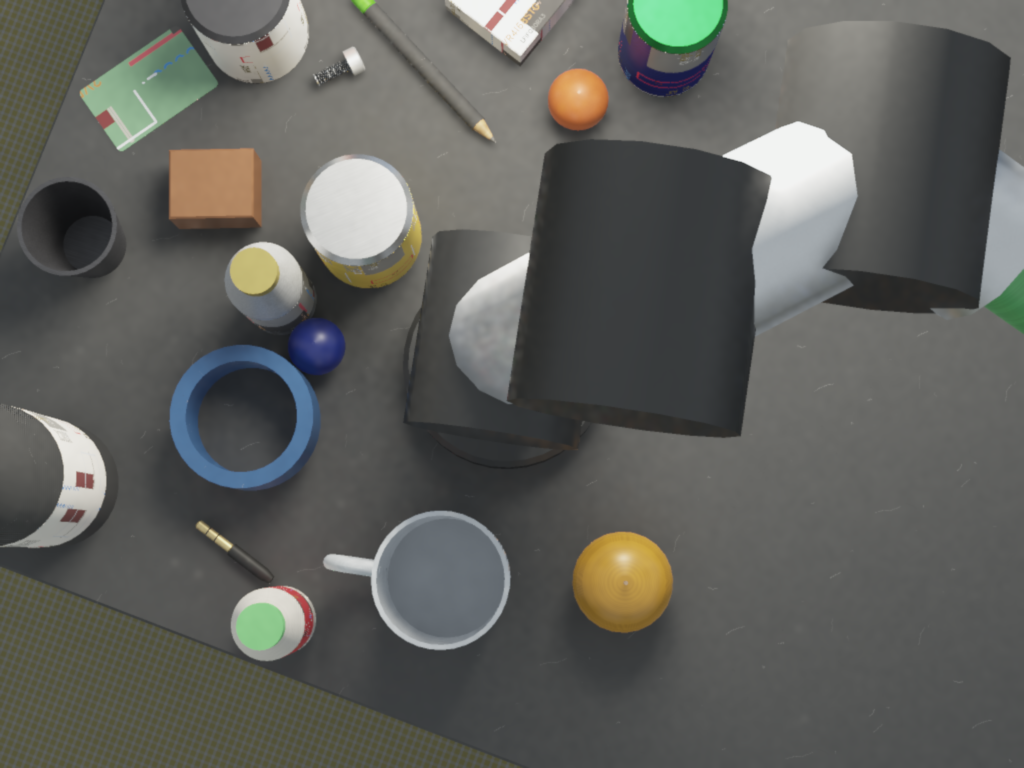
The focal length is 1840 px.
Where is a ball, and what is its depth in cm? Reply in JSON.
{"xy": [316, 346], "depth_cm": 125.9}
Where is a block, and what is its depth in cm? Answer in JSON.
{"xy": [215, 188], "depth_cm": 126.7}
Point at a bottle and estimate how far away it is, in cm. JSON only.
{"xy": [273, 622], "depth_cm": 117.0}
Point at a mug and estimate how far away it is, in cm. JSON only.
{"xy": [436, 579], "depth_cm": 128.0}
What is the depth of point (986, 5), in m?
1.320
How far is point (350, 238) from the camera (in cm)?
119.5
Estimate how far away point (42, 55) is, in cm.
195.3
